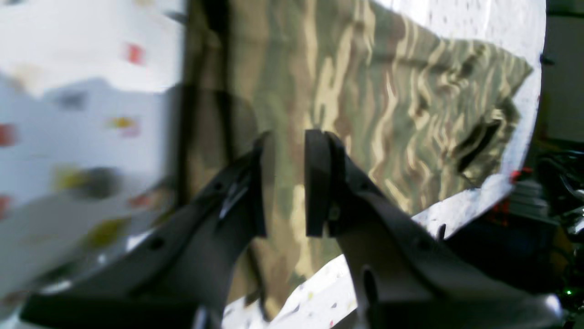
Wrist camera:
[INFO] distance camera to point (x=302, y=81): 15 centimeters
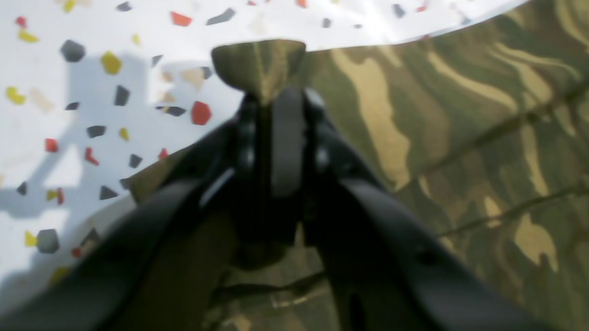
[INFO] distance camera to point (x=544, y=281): 22 centimeters
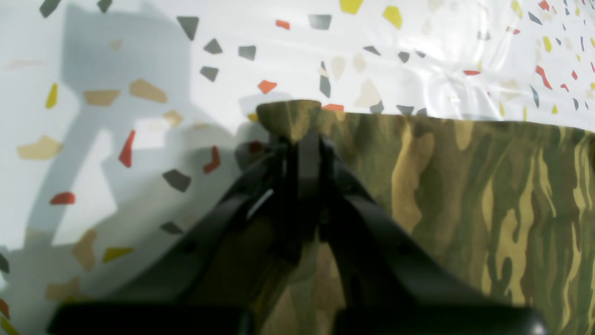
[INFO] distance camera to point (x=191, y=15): 12 centimeters
